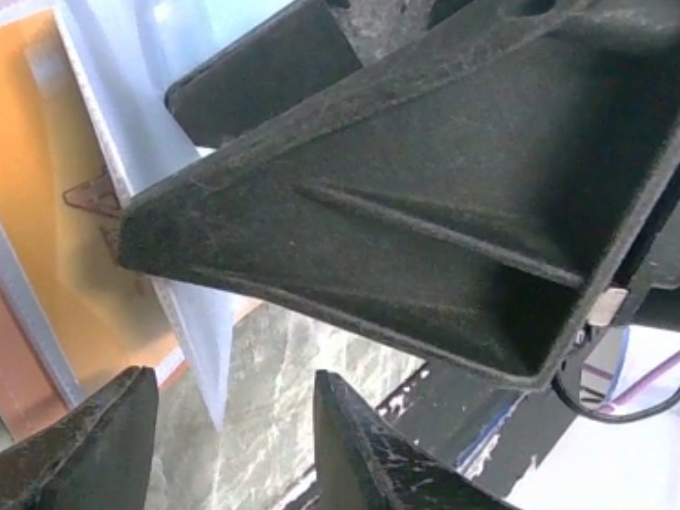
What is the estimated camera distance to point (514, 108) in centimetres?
11.6

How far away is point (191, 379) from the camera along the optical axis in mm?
200

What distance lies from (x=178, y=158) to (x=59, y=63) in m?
0.03

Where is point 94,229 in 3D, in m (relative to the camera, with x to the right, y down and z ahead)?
(-0.059, -0.006, 0.167)

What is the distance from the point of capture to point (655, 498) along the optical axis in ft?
2.28

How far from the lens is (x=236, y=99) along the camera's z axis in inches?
6.87

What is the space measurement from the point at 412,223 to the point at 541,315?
0.097 feet

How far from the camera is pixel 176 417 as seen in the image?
0.645ft

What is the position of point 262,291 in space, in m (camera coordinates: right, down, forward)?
(-0.015, 0.007, 0.133)

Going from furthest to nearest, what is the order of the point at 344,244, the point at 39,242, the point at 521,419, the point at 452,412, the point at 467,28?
the point at 521,419 → the point at 452,412 → the point at 39,242 → the point at 344,244 → the point at 467,28

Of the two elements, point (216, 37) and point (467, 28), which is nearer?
point (467, 28)

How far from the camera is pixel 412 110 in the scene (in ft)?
0.38

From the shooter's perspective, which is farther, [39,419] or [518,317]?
[39,419]

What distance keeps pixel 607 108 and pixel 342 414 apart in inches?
2.44

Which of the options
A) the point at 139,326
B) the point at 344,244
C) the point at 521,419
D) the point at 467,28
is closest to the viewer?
the point at 467,28

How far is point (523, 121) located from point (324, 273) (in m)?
0.04

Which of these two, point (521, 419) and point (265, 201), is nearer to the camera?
point (265, 201)

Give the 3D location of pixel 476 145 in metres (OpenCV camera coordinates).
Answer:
(0.021, -0.017, 0.119)

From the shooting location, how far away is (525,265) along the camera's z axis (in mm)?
122

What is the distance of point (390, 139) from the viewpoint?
0.388 feet

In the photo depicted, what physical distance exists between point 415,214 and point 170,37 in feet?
0.28

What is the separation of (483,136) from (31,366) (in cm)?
11.1

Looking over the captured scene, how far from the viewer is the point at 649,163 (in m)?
0.11
